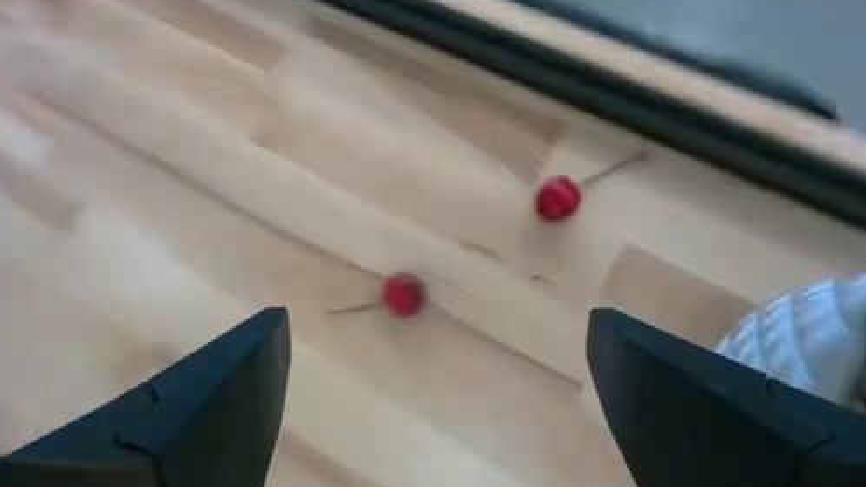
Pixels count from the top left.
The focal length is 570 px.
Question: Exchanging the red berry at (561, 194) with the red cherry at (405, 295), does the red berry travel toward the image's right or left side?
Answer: left

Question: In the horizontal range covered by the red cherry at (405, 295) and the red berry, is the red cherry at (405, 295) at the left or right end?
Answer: left

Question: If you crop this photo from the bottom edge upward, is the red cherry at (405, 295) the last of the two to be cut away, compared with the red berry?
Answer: no

